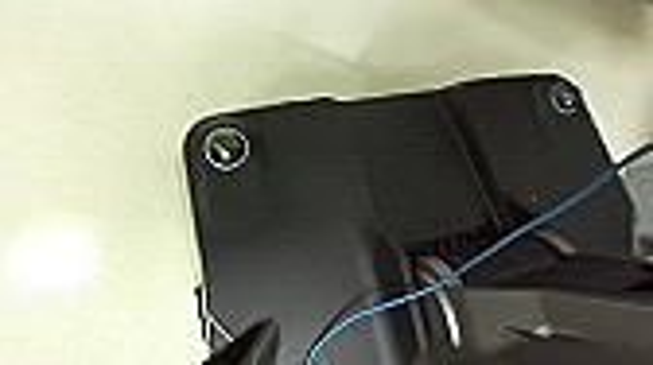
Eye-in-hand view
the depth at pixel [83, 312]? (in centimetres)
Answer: 61.8 centimetres.
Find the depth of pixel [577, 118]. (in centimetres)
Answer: It's about 57.4 centimetres away.
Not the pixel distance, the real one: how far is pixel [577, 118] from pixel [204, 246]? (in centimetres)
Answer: I'd say 60.2 centimetres.
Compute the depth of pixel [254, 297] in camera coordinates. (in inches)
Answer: About 15.9 inches from the camera.
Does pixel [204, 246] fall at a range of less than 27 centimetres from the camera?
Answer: Nope
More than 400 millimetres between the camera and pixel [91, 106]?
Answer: Yep
